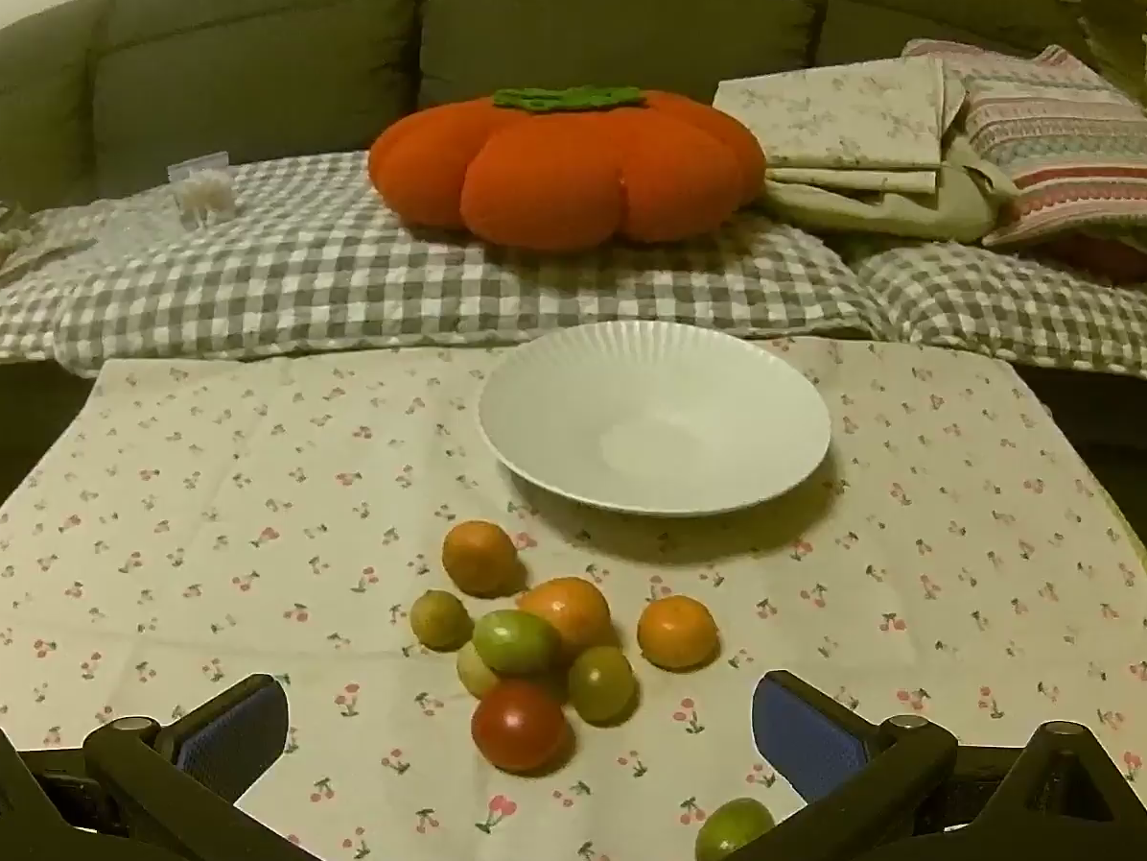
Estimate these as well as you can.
[request] What would you say the width of the red tomato located at (x=518, y=725) is? (Unit: centimetres)
[reply] About 3.7 cm.
[request] Compare the depth of the green fruit located at (x=741, y=820) and the white ribbed plate; which is closer to the camera?
[reply] The green fruit, by the look of it.
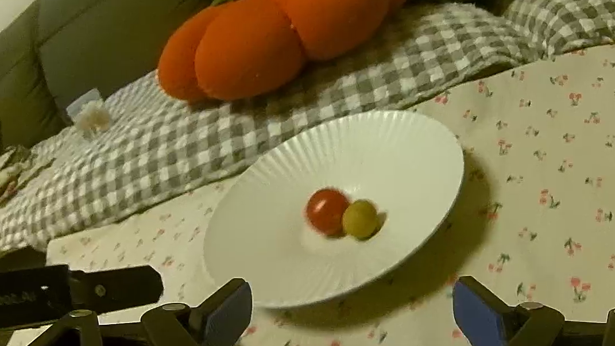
[request] What would you say the width of the green fruit is? (Unit: centimetres)
[reply] About 2.8 cm.
